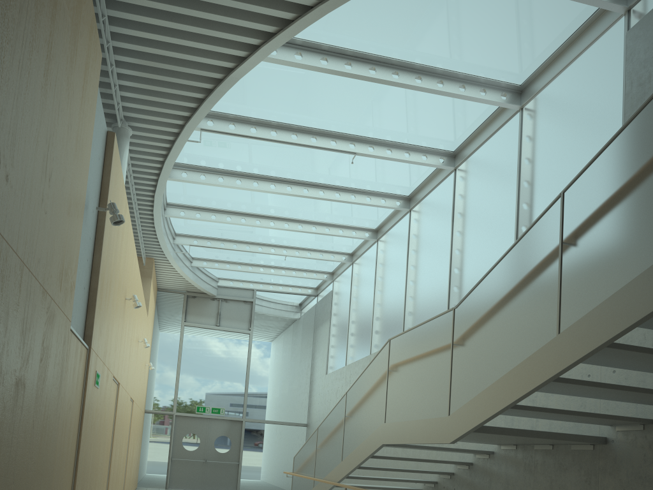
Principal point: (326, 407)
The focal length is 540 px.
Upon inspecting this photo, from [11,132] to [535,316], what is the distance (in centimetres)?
324

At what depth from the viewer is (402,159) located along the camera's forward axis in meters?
8.40

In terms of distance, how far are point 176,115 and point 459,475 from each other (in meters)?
6.03

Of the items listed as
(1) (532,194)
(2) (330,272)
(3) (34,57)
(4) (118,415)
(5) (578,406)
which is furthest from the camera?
(2) (330,272)

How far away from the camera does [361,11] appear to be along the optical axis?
5688 millimetres

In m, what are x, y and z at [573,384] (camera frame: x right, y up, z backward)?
(1.75, 0.16, -3.83)

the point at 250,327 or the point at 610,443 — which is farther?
the point at 250,327

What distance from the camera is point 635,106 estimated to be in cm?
514

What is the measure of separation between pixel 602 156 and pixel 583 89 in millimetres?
3399

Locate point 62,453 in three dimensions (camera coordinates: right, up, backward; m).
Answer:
(-2.06, -0.37, -4.24)

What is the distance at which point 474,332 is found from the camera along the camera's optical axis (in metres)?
4.60

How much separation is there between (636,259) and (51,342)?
11.4 ft

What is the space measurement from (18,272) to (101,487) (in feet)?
15.1

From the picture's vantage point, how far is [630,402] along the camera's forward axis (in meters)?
4.55

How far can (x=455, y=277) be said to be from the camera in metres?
8.33

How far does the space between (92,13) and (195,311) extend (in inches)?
489

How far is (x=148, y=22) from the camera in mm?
5209

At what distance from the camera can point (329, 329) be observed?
1509 cm

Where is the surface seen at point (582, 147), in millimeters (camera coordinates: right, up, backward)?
(2762, 2806, -5845)

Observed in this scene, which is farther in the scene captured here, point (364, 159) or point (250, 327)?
point (250, 327)

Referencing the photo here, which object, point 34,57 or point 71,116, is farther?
point 71,116

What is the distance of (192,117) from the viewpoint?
673cm

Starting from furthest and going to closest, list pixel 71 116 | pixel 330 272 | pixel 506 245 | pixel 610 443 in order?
pixel 330 272 > pixel 506 245 > pixel 610 443 > pixel 71 116
